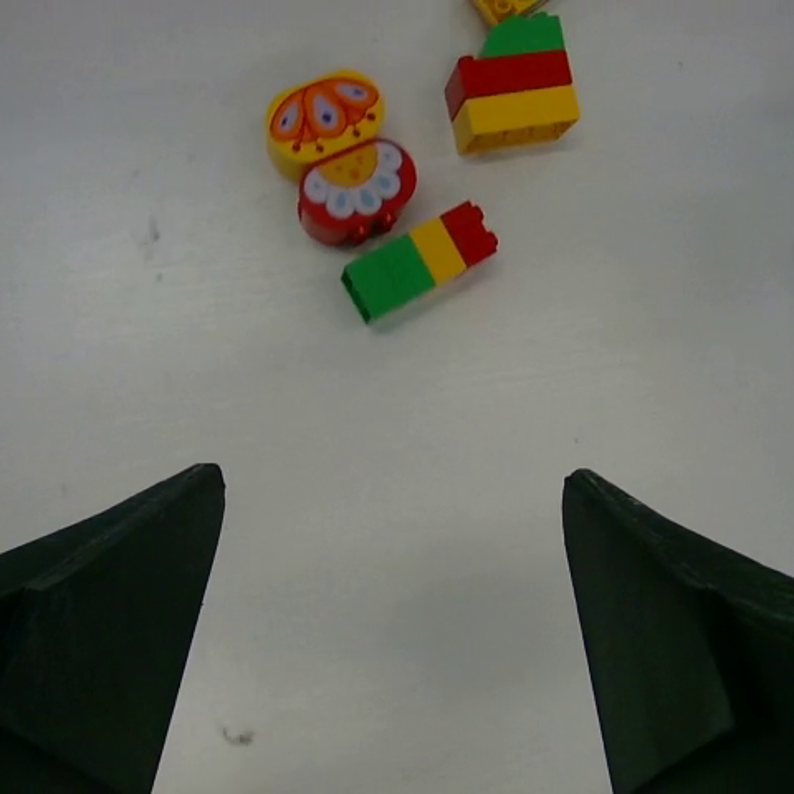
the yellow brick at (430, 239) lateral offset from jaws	right by 15 mm
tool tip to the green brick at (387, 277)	202 mm
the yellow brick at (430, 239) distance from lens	338 mm
